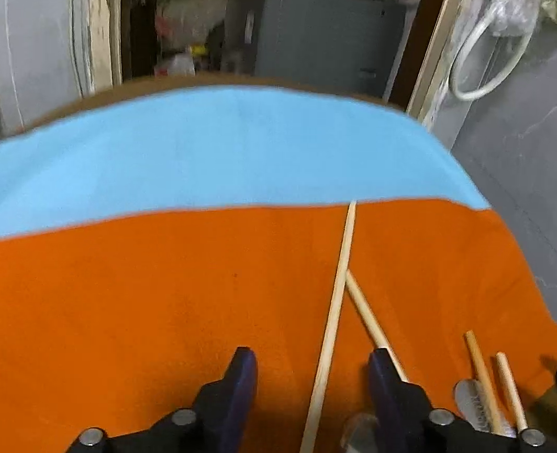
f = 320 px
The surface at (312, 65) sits 928 mm from the camera.
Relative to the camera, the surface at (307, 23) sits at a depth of 816 mm.
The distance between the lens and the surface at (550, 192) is 493 mm.
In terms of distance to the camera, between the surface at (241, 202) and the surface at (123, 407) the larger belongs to the surface at (241, 202).
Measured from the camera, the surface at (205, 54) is 1416 mm away.
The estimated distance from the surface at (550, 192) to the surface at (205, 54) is 1516 mm.
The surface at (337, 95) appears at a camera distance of 314 mm.
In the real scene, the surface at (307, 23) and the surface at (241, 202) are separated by 874 mm, point to point.
